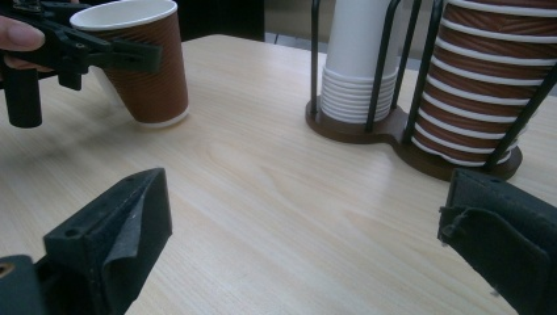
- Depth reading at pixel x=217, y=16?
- 120.2 cm
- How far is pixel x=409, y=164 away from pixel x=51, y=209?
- 29.9 cm
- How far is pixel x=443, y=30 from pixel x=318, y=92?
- 20.1 cm
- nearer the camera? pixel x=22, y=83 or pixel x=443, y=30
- pixel x=443, y=30
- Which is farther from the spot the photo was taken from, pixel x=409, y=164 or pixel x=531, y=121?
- pixel x=531, y=121
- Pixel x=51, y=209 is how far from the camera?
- 22.5 cm
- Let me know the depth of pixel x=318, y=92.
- 39.4 cm
